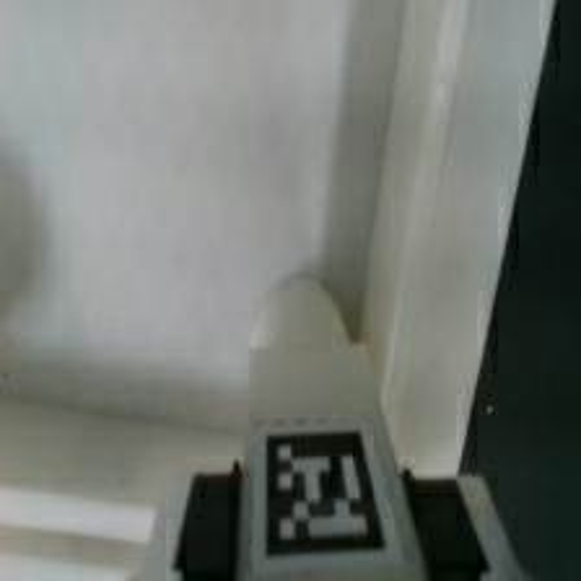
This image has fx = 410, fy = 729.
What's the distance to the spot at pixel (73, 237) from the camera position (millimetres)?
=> Estimated at 121 millimetres.
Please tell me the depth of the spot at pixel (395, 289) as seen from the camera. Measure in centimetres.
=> Around 10.8 centimetres.
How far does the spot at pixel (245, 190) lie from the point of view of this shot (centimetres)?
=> Somewhere near 12.4 centimetres.
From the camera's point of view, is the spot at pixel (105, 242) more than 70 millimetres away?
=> Yes
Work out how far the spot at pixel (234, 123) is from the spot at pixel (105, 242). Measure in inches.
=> About 1.7 inches apart.
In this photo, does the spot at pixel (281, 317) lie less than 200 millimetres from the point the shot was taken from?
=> Yes
